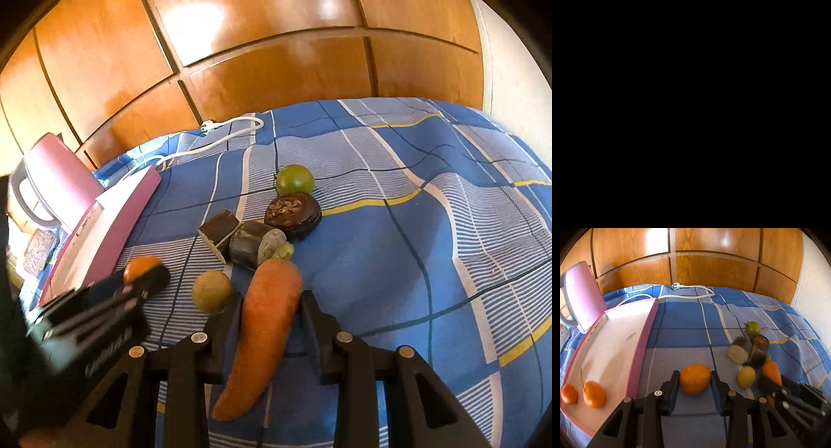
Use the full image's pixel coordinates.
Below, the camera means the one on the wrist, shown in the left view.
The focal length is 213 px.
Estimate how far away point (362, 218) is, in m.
0.150
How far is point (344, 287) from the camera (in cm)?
11.9
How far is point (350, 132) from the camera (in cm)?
24.2
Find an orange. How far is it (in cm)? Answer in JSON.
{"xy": [142, 265], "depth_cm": 14.3}
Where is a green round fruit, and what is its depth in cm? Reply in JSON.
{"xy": [296, 179], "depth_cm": 16.9}
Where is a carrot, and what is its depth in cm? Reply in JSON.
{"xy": [266, 328], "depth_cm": 9.7}
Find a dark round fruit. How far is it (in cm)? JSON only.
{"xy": [293, 214], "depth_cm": 14.5}
